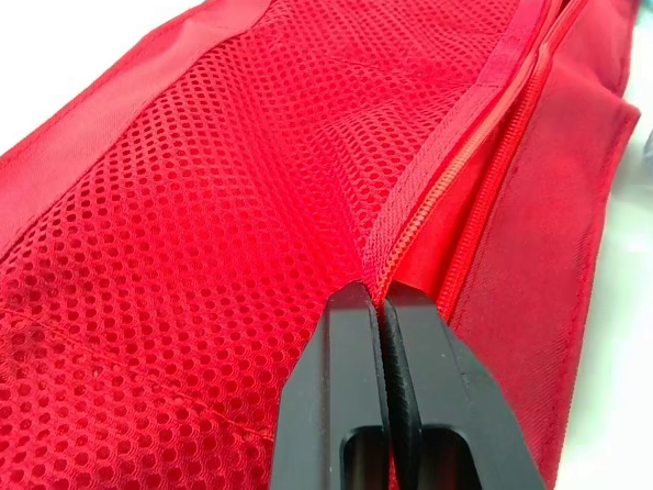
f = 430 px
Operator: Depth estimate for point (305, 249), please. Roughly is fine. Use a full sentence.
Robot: The camera is separated from point (305, 249) by 12cm.
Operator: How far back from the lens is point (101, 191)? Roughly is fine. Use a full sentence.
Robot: The camera is separated from point (101, 191) by 13cm.
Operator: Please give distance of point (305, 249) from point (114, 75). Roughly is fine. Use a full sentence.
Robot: Measured point to point, point (305, 249) and point (114, 75) are 12cm apart.
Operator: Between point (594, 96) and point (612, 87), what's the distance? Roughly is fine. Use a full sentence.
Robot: The estimated distance from point (612, 87) to point (594, 96) is 2cm.
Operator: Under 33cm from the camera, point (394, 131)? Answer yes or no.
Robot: yes
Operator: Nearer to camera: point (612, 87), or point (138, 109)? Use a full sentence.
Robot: Weighing point (612, 87) against point (138, 109) for camera distance, the nearer is point (138, 109).
